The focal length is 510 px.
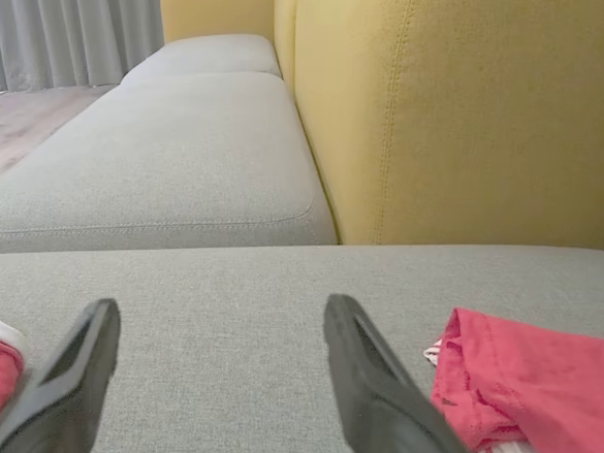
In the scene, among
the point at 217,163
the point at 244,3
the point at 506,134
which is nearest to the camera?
the point at 506,134

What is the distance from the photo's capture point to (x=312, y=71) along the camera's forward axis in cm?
108.2

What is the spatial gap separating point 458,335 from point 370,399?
0.908 feet

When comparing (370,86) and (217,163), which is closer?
(370,86)

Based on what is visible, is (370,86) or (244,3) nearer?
(370,86)

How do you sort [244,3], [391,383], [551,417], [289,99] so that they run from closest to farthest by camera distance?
[391,383] < [551,417] < [289,99] < [244,3]

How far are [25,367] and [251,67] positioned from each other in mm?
1560

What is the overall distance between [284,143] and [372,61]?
0.346m

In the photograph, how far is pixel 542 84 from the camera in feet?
1.860

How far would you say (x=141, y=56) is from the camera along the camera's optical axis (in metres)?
3.633

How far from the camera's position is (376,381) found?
8.6 centimetres

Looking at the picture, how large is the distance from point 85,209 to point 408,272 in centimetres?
44.2

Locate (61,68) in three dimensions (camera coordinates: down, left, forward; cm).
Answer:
(-116.8, 175.4, 359.3)

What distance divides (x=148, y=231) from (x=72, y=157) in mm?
274

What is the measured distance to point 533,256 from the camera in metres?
0.524

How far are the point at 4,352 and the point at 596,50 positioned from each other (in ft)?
1.959

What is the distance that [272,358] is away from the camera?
1.113ft

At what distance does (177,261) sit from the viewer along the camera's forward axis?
1.564 ft

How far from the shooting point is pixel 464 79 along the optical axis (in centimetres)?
56.2

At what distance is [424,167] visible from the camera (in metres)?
0.602

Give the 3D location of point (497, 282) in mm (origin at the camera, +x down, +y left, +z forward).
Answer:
(48, -162, 457)

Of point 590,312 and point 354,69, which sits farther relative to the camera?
point 354,69

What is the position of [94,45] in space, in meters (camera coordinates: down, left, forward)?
(-1.297, 1.476, 3.552)
